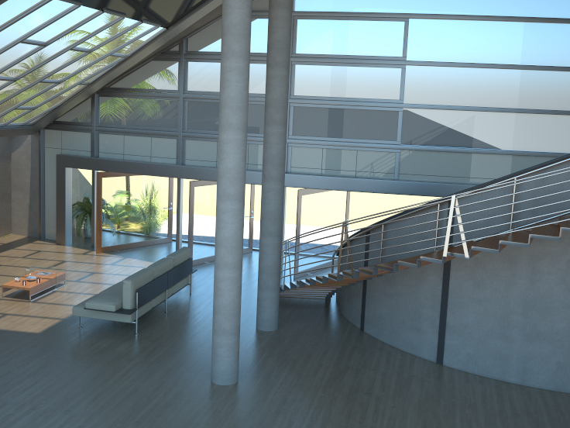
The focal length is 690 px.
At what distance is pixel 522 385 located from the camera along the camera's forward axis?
32.5 ft

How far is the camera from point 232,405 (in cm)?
883

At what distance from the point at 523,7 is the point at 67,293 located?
35.5 feet

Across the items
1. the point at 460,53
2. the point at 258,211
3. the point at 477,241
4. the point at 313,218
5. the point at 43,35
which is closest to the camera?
the point at 477,241

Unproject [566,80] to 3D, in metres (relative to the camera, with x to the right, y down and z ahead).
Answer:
(5.84, -2.77, 14.22)

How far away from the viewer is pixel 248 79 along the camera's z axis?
8872 millimetres

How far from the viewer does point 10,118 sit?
15307 millimetres

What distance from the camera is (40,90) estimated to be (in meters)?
14.3

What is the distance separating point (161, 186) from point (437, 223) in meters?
9.29

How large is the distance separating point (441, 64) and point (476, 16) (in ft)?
3.88

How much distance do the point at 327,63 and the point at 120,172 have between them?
5.53 metres

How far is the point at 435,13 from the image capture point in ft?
46.7

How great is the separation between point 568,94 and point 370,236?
5940 millimetres

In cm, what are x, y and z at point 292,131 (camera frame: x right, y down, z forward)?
(16, -182, 1511)

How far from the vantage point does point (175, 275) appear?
12665 millimetres

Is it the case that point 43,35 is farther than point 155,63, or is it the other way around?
point 155,63

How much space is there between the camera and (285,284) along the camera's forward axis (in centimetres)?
1179

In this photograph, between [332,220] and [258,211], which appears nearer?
[332,220]

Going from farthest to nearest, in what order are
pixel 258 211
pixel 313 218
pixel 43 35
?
pixel 258 211
pixel 313 218
pixel 43 35

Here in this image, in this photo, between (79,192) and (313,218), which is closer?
(313,218)

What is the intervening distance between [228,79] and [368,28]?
659cm

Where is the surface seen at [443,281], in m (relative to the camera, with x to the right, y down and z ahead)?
(2.38, 1.00, 10.36)

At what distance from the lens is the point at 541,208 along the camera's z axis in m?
9.47
